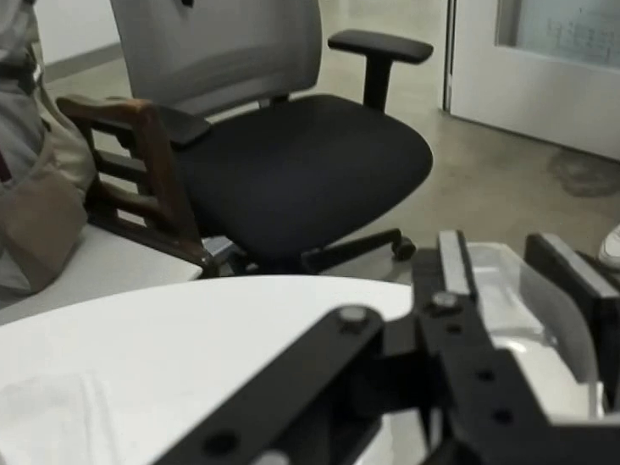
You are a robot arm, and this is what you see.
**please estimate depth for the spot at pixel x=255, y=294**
The spot at pixel x=255, y=294 sits about 60.4 centimetres away.

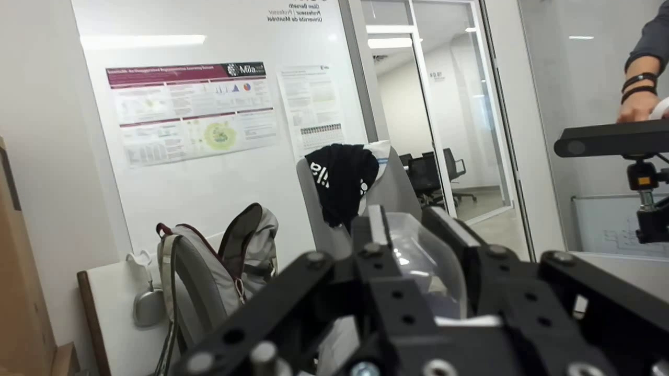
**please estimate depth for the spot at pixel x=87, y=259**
The spot at pixel x=87, y=259 sits about 148.0 centimetres away.

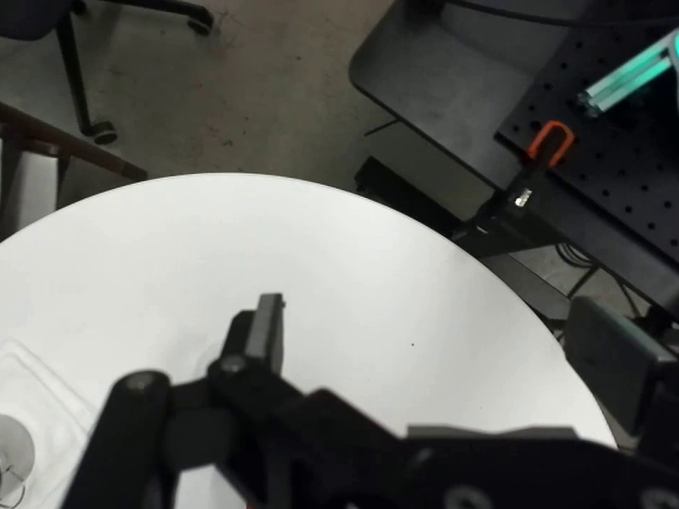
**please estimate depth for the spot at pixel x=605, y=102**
The spot at pixel x=605, y=102 sits about 48.5 centimetres away.

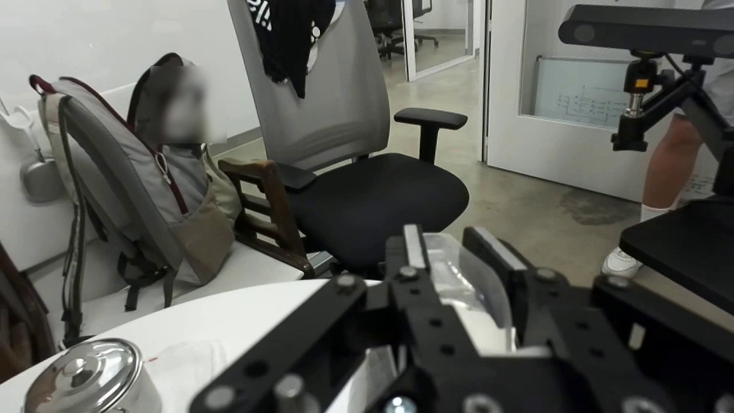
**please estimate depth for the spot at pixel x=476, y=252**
The spot at pixel x=476, y=252 sits about 16.2 centimetres away.

